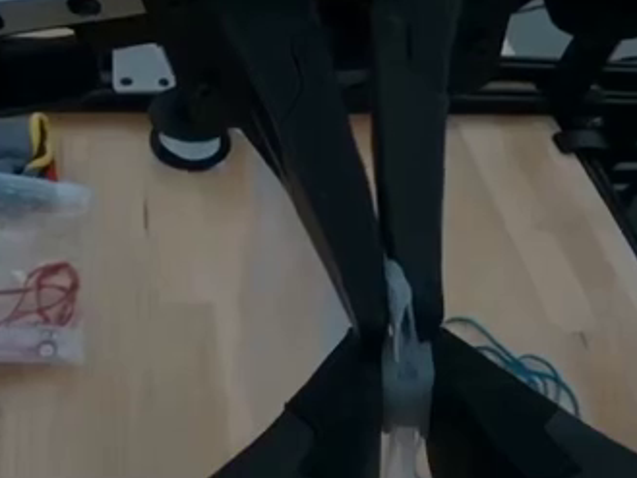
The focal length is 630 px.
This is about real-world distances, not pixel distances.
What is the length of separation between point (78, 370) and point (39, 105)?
28.1cm

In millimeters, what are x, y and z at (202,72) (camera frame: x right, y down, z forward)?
(-24, -34, 130)

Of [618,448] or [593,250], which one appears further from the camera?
[593,250]

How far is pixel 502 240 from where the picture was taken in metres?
0.532

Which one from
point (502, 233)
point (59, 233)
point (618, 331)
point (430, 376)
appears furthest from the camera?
point (502, 233)

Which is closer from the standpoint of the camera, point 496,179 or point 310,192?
point 310,192

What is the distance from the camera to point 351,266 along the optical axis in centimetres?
9.5

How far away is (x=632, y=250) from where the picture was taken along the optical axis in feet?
1.810

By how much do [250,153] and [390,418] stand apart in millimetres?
460

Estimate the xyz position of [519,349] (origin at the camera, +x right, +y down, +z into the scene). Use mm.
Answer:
(152, 83, 465)

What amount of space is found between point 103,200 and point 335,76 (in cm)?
41.5

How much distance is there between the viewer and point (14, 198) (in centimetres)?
45.1

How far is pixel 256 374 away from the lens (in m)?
0.416

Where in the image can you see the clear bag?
(399, 333)

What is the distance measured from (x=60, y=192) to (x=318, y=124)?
0.411 m

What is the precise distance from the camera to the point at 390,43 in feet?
0.333

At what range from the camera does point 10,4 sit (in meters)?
0.127

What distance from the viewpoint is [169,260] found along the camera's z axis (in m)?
0.460
